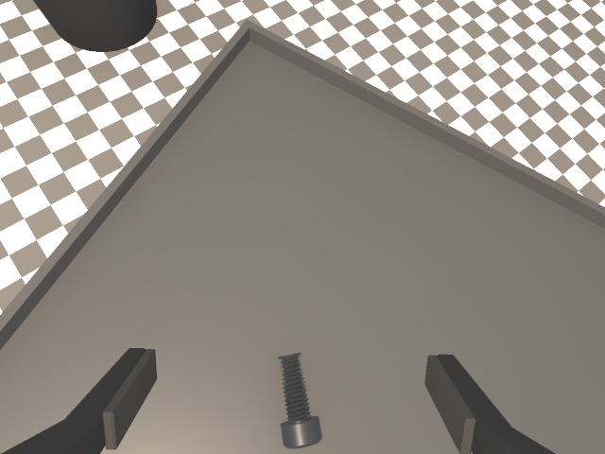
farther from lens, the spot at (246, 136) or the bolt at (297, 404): The spot at (246, 136)
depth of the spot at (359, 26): 19.4 centimeters
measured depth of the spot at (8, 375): 12.2 centimeters
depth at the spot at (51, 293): 13.2 centimeters
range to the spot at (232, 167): 15.5 centimeters
